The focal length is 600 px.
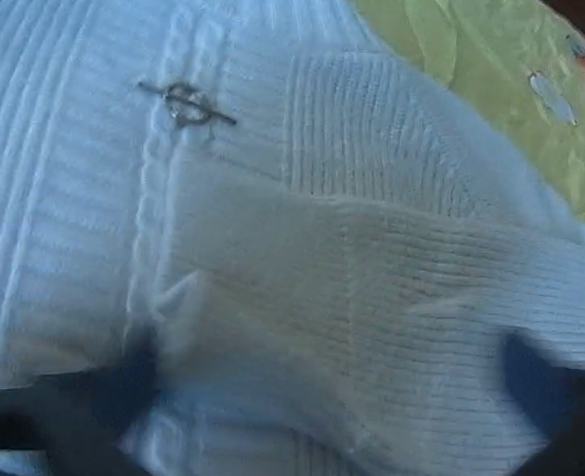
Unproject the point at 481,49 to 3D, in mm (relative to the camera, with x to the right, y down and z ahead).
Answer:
(121, -121, 359)

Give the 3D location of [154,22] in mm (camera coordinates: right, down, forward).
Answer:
(-51, -77, 202)

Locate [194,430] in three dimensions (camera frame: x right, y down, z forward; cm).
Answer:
(-2.3, 4.5, 13.4)

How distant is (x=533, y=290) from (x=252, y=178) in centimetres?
12.5

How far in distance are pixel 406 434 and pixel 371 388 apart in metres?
0.017

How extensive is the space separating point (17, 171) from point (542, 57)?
0.415 metres

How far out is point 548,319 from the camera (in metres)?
0.222

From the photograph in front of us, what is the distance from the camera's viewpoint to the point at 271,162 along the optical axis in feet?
0.625

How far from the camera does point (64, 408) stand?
0.276 ft

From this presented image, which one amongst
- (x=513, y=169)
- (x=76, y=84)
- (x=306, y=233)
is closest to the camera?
(x=76, y=84)

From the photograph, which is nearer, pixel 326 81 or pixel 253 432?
pixel 253 432

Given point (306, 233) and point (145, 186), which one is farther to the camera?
point (306, 233)

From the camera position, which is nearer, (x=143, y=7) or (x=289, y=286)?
(x=289, y=286)

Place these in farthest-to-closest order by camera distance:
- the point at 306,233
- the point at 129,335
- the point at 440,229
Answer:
1. the point at 440,229
2. the point at 306,233
3. the point at 129,335

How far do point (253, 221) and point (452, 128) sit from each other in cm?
14.4

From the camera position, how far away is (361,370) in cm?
16.5

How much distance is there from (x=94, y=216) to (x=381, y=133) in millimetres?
129

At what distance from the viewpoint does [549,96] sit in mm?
392

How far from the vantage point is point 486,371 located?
0.626 ft

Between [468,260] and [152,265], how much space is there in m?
0.123

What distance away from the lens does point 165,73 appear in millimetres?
185

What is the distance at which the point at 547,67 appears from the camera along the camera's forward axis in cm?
42.4

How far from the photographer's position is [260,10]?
236mm
